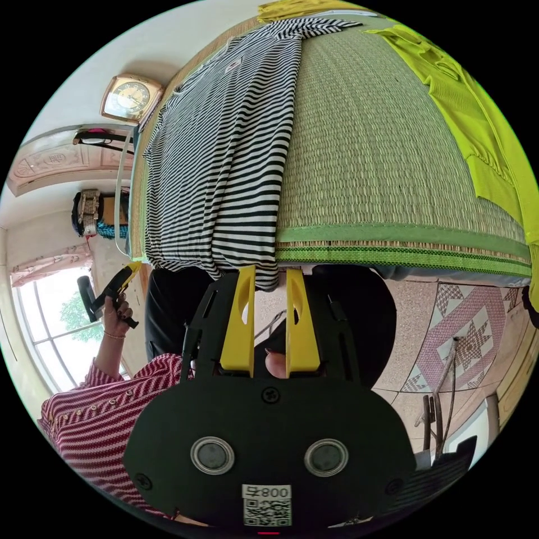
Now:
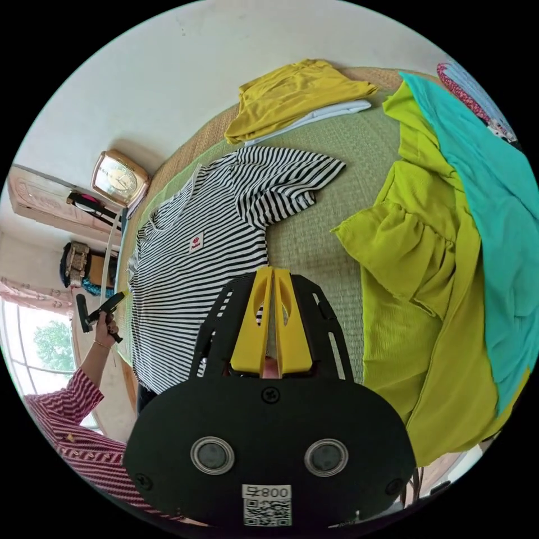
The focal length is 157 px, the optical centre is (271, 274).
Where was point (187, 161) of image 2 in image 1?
[211, 51]
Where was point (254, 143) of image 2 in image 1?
out of view
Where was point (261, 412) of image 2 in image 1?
on the gripper
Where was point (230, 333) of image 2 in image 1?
on the gripper
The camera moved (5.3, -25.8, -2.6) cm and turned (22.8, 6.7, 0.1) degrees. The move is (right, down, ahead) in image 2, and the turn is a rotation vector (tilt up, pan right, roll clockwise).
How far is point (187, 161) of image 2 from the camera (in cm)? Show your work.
Same point in image 1: (211, 51)
Lens distortion: too large to triangulate
Estimated depth ~ 41.7 cm
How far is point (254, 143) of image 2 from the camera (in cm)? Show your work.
Same point in image 1: out of view, so can't triangulate
Estimated depth ~ 26.6 cm
